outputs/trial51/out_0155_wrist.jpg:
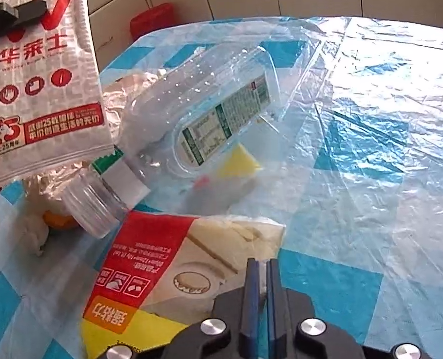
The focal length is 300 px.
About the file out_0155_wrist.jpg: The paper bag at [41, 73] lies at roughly 4.9in from the camera.
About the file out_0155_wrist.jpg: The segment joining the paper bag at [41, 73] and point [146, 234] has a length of 4.2in.
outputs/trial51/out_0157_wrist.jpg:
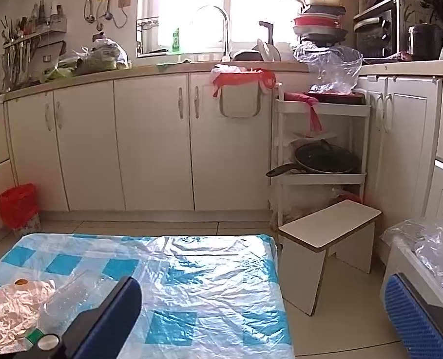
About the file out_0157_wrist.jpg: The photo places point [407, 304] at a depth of 3.2in.
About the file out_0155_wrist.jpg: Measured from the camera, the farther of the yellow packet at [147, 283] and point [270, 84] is point [270, 84].
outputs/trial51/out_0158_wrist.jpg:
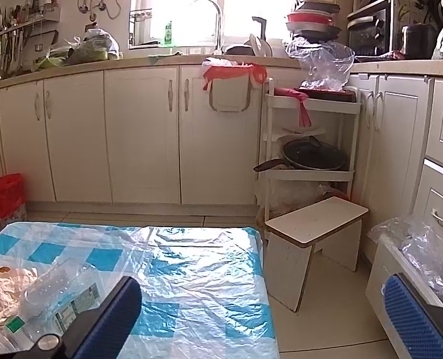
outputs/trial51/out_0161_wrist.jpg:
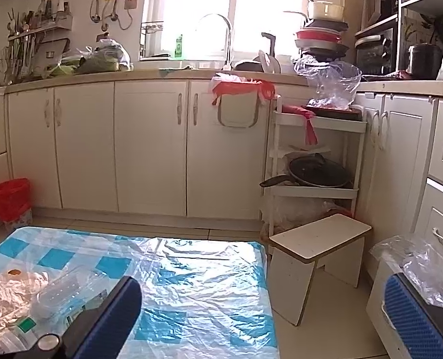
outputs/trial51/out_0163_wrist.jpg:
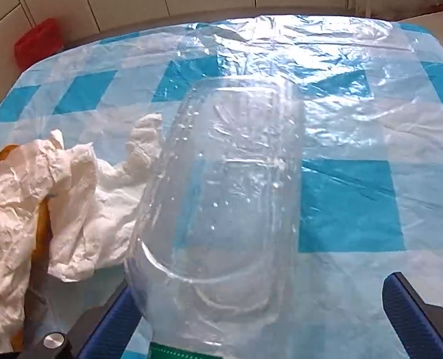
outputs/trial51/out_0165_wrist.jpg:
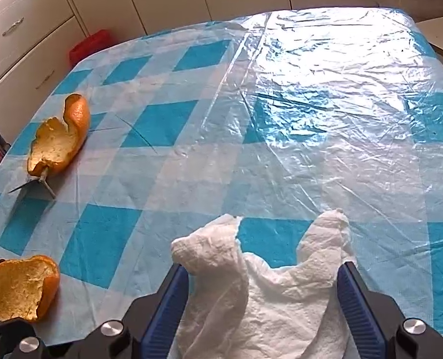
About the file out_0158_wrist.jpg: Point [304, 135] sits 48.7in from the camera.
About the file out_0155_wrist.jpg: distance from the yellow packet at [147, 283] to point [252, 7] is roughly 55.0in
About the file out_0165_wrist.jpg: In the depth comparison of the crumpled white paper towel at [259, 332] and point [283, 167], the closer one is the crumpled white paper towel at [259, 332].
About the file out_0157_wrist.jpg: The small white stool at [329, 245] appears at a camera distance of 31.3in.
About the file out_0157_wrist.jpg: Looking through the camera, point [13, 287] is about 12.3in away.
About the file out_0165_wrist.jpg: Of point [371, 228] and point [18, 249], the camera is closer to point [371, 228].
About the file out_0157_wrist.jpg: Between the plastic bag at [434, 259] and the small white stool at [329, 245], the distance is 12.2in.
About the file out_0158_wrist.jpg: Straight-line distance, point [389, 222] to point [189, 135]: 37.3in.
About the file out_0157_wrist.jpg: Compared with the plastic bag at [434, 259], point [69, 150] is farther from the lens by 35.1in.
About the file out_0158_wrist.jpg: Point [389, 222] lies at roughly 26.0in from the camera.
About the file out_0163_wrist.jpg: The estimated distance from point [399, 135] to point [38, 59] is 56.6in.
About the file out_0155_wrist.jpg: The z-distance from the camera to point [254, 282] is 3.9in.
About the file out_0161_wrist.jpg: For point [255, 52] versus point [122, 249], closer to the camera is point [122, 249].
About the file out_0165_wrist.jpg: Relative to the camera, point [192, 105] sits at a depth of 9.8in.
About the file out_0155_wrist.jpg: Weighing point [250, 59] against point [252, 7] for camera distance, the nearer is point [250, 59].
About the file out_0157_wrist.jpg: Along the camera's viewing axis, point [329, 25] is 53.4in out.
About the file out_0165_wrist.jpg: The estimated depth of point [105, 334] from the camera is 2.8in.
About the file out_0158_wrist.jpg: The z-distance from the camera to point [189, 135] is 53.4in.
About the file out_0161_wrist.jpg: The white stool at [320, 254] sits 31.9in from the camera.
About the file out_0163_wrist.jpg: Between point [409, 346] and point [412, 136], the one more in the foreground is point [409, 346].
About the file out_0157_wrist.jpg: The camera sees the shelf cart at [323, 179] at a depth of 44.3in.
